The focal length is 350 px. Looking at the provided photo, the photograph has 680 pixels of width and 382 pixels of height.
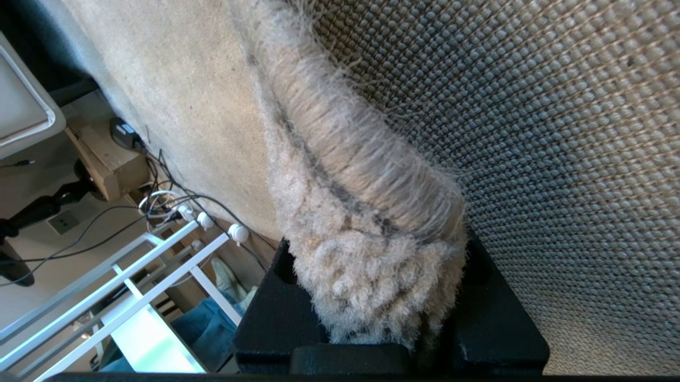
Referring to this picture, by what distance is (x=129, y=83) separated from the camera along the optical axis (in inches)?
29.43

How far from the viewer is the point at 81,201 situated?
1.48 m

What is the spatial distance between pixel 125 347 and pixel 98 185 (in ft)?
1.80

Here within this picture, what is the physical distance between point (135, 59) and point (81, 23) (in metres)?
0.23

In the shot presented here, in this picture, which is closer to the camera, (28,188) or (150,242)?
(150,242)

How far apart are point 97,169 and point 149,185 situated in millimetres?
288

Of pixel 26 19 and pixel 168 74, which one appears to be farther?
pixel 26 19

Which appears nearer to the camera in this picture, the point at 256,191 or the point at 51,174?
the point at 256,191

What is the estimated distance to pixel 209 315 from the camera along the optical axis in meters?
1.22

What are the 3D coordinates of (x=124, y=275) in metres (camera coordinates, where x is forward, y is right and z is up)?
(0.894, -0.563, -0.202)

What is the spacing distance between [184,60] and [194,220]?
601mm

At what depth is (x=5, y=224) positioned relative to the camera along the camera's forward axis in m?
1.22

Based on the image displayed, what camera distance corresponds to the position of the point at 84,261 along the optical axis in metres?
1.42

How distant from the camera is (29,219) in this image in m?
1.27

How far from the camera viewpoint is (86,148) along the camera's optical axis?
1000mm

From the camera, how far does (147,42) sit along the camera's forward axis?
55.7 cm

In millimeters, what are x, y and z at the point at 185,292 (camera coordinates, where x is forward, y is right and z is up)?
(1596, -717, -438)
